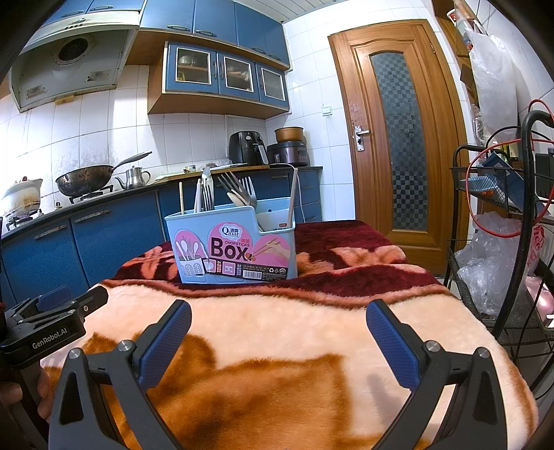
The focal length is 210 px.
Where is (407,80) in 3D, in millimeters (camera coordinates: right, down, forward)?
(858, -1058, 897)

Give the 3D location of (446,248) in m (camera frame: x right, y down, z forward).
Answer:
(1.134, 0.051, 1.100)

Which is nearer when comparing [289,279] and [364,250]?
[289,279]

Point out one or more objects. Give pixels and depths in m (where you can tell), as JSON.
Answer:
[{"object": "light blue utensil box", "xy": [232, 242], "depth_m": 0.278}, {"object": "black wire rack", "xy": [502, 222]}]

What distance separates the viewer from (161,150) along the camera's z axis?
1138mm

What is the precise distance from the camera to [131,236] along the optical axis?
2.211 feet

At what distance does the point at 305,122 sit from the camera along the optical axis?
60.66 inches

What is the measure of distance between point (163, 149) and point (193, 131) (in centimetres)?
27.2

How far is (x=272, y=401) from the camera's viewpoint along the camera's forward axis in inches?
4.39

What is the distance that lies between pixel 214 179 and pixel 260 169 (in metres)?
0.303

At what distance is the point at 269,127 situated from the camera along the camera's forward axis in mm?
1774

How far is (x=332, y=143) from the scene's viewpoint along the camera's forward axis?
146.2 centimetres

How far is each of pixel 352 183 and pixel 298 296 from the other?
4.686ft

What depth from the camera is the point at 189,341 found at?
0.588 feet

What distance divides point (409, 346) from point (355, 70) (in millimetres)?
1653

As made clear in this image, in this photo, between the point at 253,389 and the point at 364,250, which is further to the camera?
the point at 364,250

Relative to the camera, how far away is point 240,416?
0.101 metres
